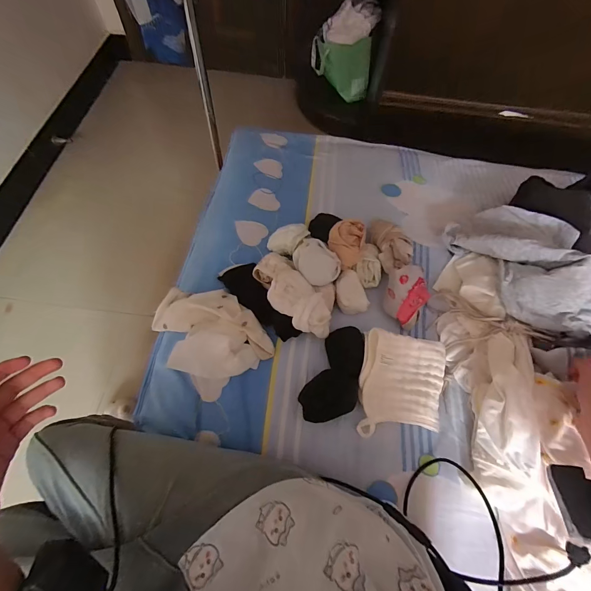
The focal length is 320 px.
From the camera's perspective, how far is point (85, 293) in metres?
1.36

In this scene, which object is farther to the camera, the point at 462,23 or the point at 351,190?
the point at 462,23

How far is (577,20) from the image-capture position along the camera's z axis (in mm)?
1189

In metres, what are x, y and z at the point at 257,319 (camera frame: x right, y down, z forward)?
(-0.063, 0.039, 0.519)

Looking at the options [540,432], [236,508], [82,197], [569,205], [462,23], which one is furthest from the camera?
[462,23]

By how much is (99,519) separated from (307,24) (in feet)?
6.02

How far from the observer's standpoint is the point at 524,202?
0.66 m

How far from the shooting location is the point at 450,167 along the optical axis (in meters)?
0.76

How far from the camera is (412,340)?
0.51m

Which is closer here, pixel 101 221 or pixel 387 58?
pixel 101 221

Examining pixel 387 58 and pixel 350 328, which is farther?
pixel 387 58

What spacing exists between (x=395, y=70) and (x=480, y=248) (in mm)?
1345

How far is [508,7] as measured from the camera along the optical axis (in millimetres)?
1251

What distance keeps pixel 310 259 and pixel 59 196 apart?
1112 mm

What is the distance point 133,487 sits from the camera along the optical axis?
365mm

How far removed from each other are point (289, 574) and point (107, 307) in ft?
5.00

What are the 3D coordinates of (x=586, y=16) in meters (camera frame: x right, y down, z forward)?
(1.080, -1.038, 1.176)

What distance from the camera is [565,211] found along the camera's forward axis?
1.993 feet

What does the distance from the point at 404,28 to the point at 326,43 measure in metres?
0.35

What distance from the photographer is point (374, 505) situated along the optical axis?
0.40 meters

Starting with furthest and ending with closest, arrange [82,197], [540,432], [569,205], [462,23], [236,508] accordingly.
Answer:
[462,23]
[82,197]
[569,205]
[540,432]
[236,508]

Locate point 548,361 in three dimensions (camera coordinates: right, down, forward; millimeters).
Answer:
(392, 102, 490)

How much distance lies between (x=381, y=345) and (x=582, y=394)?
25.4 cm
